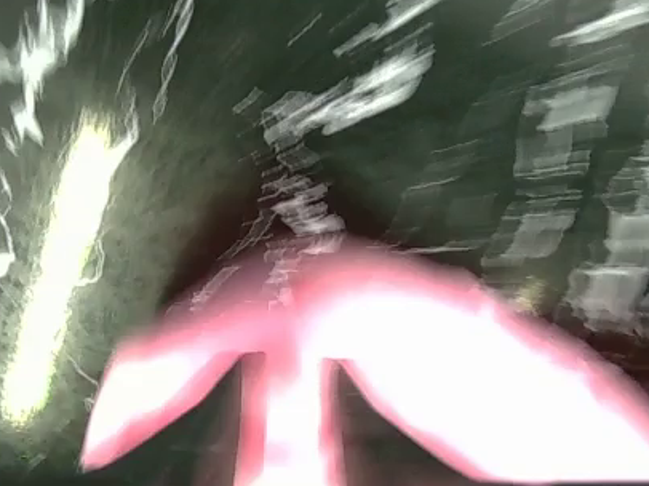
In camera coordinates, the surface at x=622, y=349 has a depth of 33.2 cm.
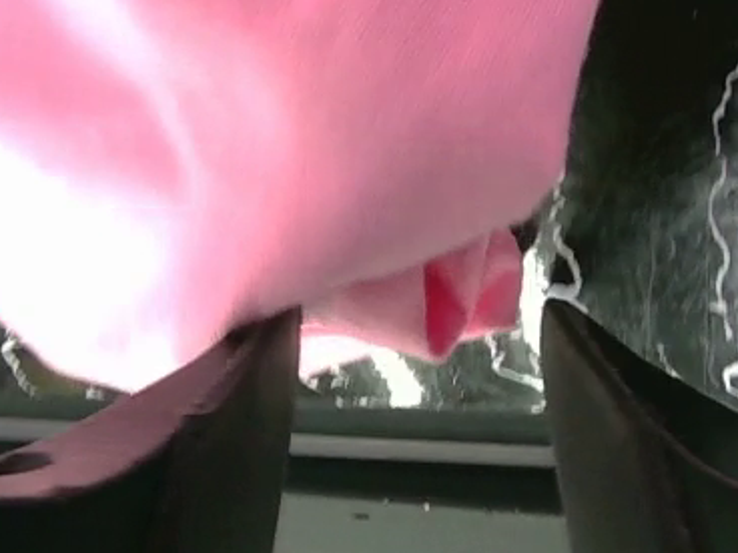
In camera coordinates, the surface at x=616, y=175 has a depth of 12.8 cm.
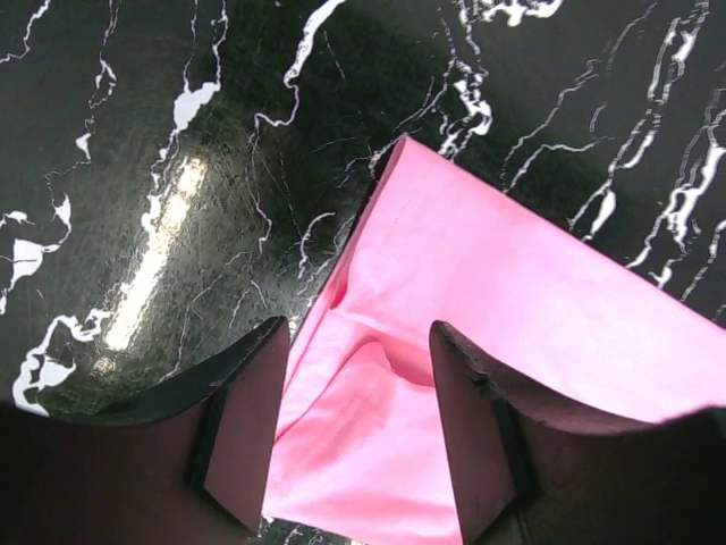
In camera coordinates, the surface at x=398, y=413 has a depth of 24.6 cm.
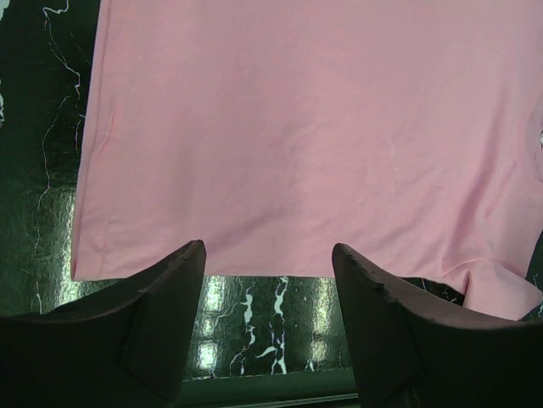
In camera coordinates, the surface at x=189, y=195 has a depth of 30.9 cm.
